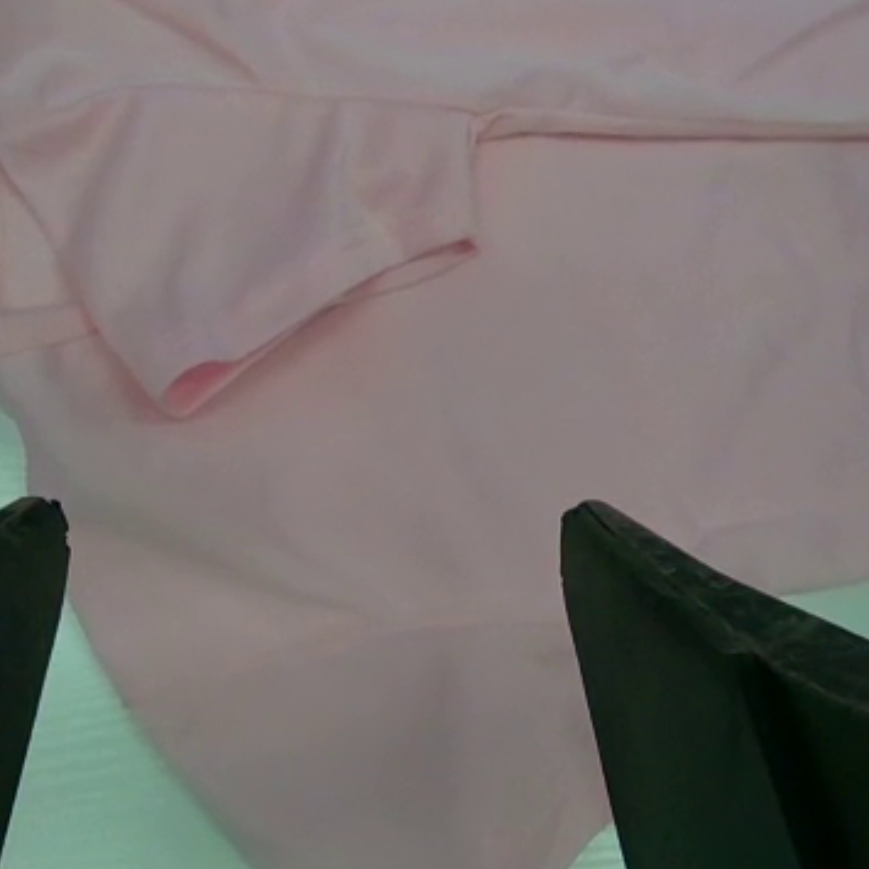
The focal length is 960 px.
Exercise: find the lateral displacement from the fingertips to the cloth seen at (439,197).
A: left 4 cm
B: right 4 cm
B

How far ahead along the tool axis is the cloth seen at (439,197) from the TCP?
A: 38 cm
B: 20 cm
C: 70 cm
B

